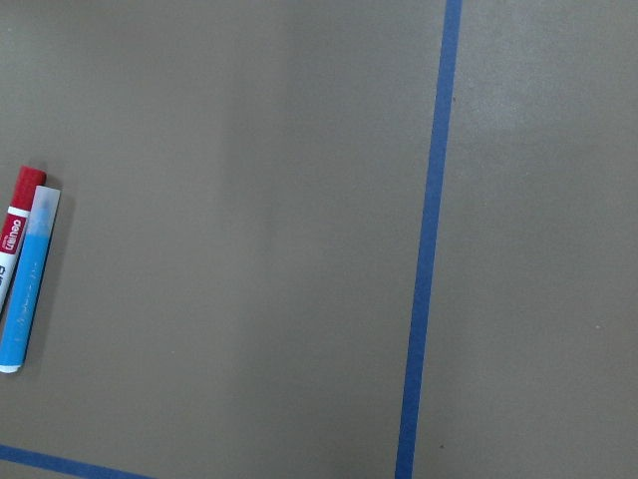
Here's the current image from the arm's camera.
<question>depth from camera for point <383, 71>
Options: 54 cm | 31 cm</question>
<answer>31 cm</answer>
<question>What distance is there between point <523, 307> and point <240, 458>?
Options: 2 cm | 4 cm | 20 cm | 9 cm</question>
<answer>20 cm</answer>
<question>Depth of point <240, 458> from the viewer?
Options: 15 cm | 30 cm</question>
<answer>30 cm</answer>
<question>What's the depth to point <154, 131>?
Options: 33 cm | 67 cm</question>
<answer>33 cm</answer>
